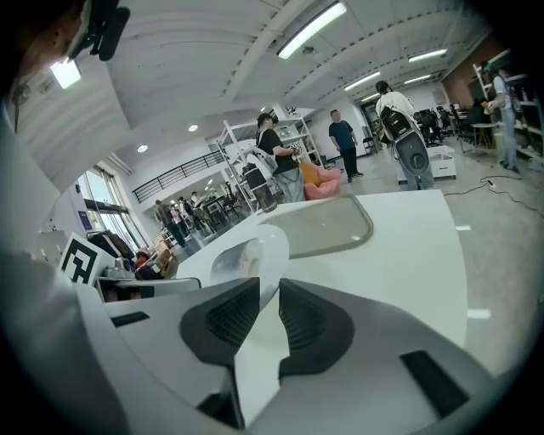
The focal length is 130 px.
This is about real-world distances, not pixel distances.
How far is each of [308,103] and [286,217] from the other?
5.372 metres

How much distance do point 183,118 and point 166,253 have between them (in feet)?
9.944

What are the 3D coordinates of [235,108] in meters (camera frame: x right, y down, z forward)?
(-0.780, -2.415, 2.323)

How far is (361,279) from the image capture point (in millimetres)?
144

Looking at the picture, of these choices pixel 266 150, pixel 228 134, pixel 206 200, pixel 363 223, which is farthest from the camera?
pixel 206 200

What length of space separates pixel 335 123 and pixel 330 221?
3.359 m

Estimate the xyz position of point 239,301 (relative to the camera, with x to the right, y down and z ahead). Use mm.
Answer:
(-22, 58, 77)

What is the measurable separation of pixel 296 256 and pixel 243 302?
18.5cm

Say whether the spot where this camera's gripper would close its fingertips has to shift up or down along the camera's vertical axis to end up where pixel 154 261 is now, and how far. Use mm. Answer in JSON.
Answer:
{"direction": "down", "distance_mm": 831}

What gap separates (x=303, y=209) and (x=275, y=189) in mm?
1801

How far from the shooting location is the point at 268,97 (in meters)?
2.702

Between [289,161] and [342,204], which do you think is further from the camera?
[289,161]

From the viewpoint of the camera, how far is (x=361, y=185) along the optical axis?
7.588 feet

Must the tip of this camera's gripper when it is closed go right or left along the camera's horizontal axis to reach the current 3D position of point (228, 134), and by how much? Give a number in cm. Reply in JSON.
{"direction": "left", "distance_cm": 70.4}

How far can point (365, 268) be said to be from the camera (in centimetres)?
15.3

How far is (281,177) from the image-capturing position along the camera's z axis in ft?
5.037

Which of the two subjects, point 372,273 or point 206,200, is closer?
point 372,273

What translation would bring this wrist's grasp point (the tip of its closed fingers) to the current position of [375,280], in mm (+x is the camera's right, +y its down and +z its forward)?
(144, 32, 24)

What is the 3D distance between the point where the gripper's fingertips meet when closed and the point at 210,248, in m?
0.559

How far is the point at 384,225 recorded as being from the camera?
19.8 cm

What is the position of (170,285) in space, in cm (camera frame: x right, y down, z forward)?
(-11.8, 8.2, 11.8)

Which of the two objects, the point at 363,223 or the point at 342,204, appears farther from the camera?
the point at 342,204

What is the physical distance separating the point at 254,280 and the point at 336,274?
0.142 meters

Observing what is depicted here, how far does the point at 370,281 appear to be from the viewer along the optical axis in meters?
0.134

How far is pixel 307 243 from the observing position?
10.57 inches

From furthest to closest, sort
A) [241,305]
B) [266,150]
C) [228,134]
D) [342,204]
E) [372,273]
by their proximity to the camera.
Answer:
[228,134], [266,150], [342,204], [372,273], [241,305]

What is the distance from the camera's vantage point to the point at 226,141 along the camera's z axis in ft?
7.020
